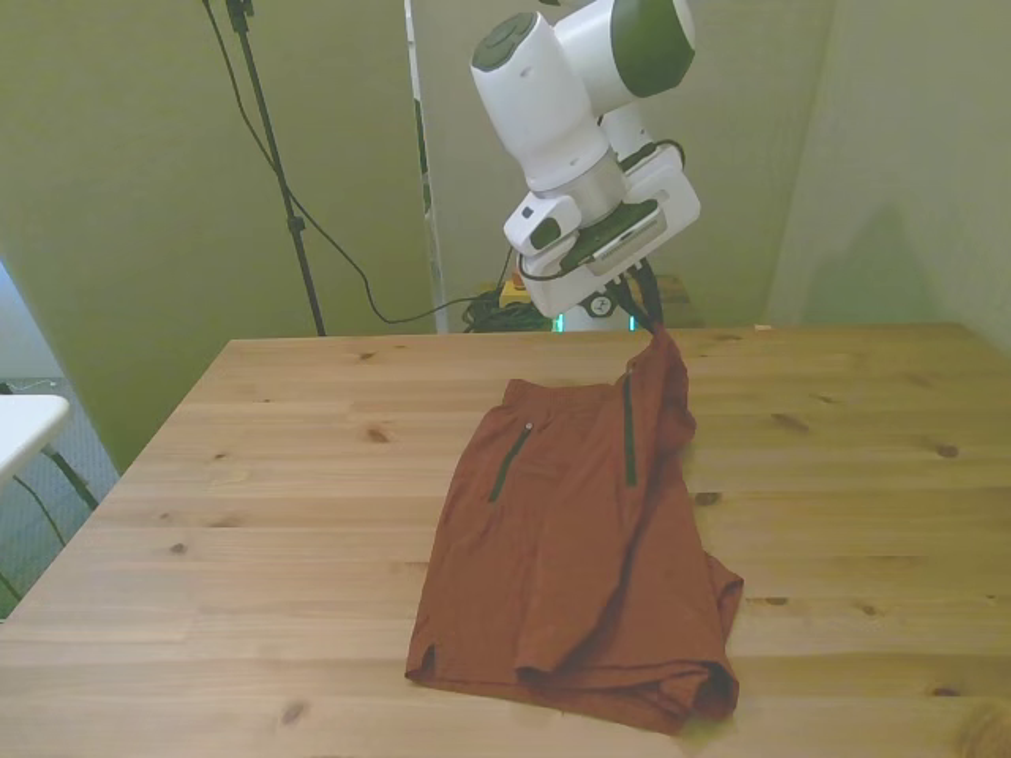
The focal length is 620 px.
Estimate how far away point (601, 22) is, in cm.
55.3
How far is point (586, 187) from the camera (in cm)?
57.2
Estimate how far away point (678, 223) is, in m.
0.642
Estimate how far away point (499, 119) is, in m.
0.549
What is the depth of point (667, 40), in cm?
53.8
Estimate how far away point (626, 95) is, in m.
0.587
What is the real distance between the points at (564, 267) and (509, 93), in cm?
17.6
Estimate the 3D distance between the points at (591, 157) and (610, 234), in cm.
9.2
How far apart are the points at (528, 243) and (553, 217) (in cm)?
3.4
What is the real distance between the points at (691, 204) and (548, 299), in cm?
17.4
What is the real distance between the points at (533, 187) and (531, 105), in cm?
8.1
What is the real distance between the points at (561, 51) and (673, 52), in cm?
10.1
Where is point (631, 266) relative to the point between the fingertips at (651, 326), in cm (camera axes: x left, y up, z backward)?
3.5, 5.9, 5.6
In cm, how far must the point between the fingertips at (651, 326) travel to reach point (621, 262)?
10.2
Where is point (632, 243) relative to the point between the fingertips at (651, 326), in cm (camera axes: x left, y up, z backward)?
3.7, 7.8, 7.6
